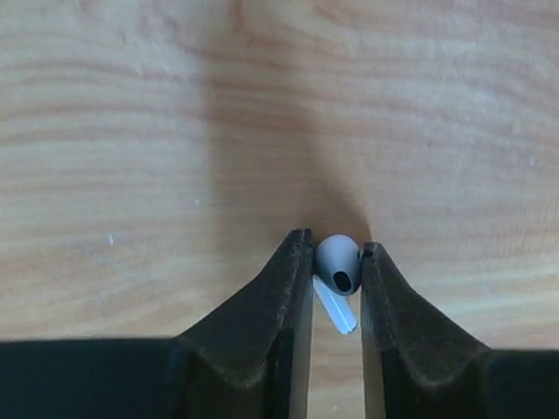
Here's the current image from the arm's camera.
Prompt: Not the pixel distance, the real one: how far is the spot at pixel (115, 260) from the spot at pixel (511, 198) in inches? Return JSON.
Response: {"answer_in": 4.3}

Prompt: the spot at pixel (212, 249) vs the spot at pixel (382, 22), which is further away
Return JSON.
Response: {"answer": "spot at pixel (212, 249)"}

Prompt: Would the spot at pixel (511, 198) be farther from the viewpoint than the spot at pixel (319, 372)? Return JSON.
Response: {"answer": false}

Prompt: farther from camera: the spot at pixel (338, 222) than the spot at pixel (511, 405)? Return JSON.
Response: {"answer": true}

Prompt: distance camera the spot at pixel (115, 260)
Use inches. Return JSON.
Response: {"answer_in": 6.1}

